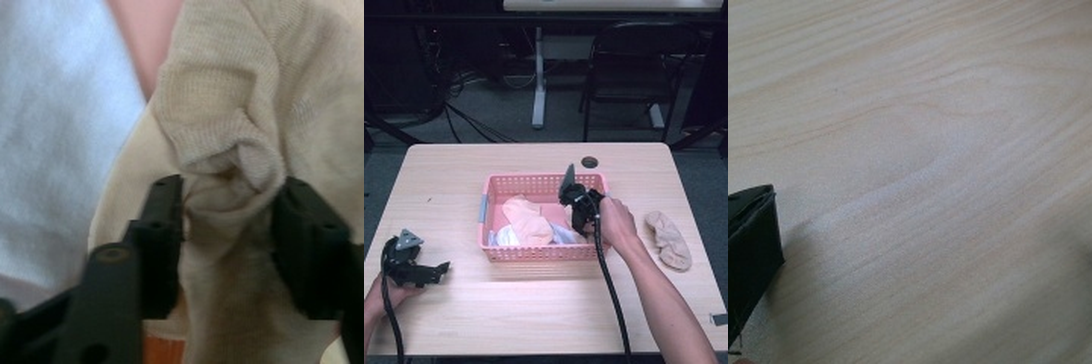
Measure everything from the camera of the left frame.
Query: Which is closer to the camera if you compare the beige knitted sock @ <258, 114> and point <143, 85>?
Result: The beige knitted sock @ <258, 114>.
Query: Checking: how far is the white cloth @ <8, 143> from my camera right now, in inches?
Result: 3.6 inches.
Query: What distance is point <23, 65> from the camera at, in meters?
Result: 0.088 meters.
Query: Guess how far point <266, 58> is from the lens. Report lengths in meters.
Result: 0.082 meters.
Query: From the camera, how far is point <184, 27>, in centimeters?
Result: 10.2 centimeters.
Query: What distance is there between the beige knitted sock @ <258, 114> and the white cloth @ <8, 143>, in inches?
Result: 2.6 inches.
